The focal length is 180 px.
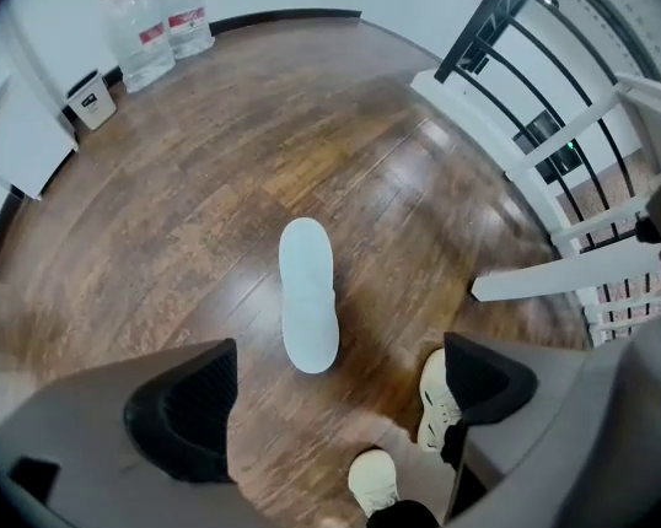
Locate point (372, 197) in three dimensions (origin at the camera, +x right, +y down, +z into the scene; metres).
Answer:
(0.119, -0.188, 0.492)

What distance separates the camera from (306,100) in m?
0.53

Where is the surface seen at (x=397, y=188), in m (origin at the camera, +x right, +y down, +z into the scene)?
(0.204, -0.230, 0.518)

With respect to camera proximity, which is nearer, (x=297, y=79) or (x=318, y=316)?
(x=318, y=316)

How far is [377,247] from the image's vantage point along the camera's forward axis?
0.46 meters

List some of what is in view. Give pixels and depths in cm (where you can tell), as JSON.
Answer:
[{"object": "small bin", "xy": [92, 100]}, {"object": "slipper", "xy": [308, 294], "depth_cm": 38.7}]

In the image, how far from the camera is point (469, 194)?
1.957 ft

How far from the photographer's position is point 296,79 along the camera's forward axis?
0.56m

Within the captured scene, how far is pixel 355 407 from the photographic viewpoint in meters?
0.37

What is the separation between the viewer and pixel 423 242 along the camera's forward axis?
494 mm

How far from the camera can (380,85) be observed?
0.66 m

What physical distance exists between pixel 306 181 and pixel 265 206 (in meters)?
0.13

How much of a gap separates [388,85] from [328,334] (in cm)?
113.0

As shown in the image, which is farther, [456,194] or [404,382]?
[456,194]

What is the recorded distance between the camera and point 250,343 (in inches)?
14.10

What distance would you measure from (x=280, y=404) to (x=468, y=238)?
0.72 metres

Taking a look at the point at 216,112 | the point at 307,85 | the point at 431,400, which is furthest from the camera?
the point at 307,85

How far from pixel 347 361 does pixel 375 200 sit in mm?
417
